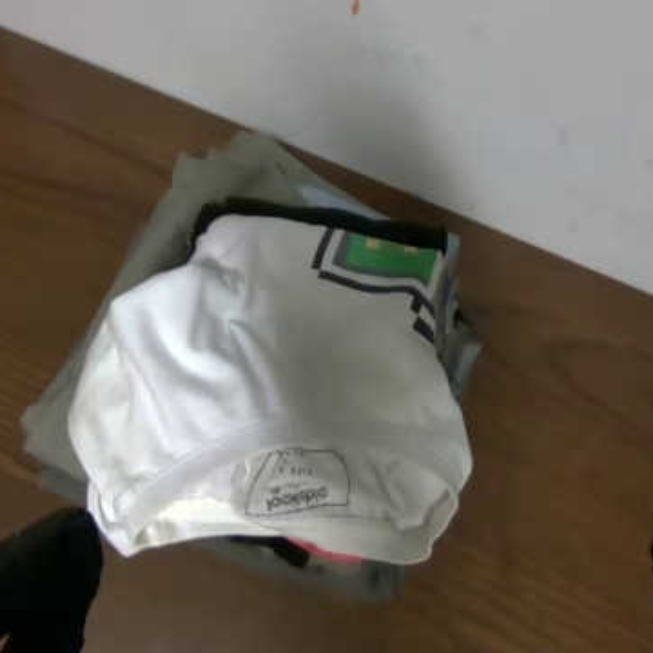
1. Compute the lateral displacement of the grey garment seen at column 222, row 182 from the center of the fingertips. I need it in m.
Best guess: 0.124 m left.
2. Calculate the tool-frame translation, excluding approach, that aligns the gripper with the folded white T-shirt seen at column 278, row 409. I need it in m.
Shift 0.058 m left and 0.117 m down.
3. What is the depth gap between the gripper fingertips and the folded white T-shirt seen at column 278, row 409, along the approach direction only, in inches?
Estimated 8.3 in.
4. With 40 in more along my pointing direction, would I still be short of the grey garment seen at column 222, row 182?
No
